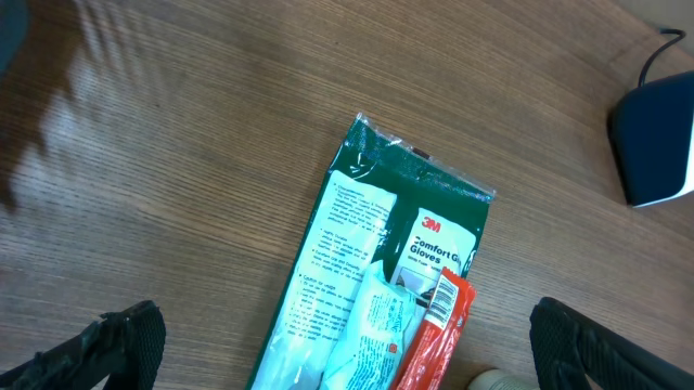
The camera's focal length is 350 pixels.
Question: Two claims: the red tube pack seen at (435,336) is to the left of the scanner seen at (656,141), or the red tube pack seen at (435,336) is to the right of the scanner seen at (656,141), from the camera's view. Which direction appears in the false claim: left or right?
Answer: Right.

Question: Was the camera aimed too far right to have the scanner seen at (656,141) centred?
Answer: No.

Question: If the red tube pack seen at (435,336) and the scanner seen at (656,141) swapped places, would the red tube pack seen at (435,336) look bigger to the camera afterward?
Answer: No.

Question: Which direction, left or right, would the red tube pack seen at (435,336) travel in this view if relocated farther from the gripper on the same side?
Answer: Right.

